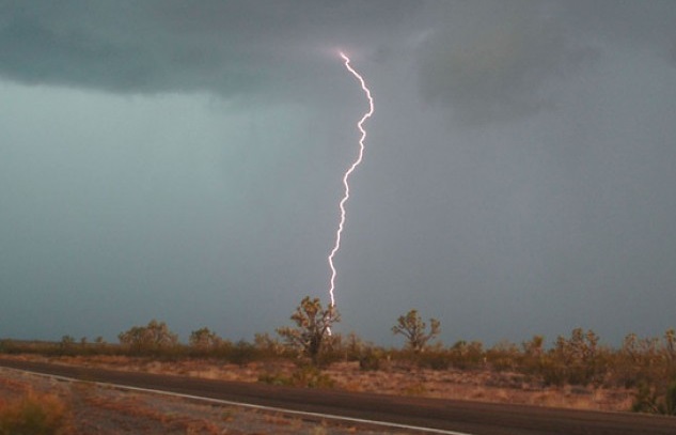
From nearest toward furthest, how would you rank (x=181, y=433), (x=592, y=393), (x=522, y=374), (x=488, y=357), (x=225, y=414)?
1. (x=181, y=433)
2. (x=225, y=414)
3. (x=592, y=393)
4. (x=522, y=374)
5. (x=488, y=357)

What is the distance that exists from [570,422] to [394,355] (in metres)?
35.9

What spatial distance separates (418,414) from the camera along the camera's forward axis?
52.0ft

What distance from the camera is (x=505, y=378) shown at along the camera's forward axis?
3669 cm

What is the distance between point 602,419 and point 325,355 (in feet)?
115

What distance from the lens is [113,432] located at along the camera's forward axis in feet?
38.1

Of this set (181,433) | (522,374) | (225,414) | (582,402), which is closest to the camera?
(181,433)

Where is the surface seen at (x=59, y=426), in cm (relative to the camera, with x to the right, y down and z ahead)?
(-411, 308, 1153)

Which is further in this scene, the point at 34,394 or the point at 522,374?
the point at 522,374

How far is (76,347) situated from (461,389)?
46584 millimetres

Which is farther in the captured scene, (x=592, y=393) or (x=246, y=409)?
(x=592, y=393)

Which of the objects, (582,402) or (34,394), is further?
(582,402)

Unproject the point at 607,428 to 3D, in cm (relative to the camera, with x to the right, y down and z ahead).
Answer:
(456, 356, 1326)

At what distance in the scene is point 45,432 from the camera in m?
11.1

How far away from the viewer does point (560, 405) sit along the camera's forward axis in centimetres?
2284

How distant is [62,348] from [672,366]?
170ft

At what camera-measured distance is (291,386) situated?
25391 mm

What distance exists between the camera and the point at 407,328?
62.3 m

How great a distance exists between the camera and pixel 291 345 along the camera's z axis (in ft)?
169

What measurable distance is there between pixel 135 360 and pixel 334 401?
36537mm

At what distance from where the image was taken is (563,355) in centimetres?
5081

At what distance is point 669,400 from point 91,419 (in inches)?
559

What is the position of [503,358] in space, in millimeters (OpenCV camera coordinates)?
(9869, 8404, 46656)
